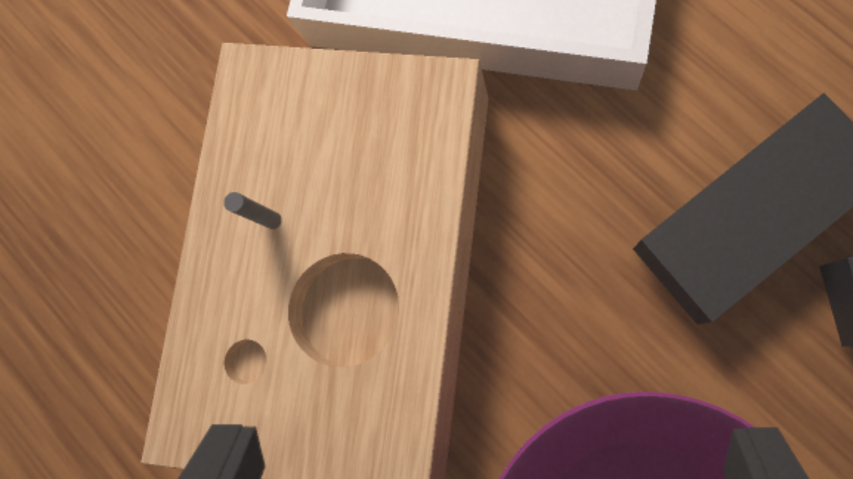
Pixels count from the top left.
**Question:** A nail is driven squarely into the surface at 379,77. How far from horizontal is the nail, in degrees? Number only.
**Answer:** 90

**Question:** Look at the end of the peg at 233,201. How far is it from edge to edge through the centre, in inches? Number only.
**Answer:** 0.3

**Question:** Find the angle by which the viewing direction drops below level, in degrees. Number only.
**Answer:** 76

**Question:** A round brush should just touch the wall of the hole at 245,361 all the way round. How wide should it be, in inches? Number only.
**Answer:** 0.7

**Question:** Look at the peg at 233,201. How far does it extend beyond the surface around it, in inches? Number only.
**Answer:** 1.5

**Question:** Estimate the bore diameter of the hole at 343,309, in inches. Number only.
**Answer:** 1.9

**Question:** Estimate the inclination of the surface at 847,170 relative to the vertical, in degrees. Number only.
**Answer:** 90

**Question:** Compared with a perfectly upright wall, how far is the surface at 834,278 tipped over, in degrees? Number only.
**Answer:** 0

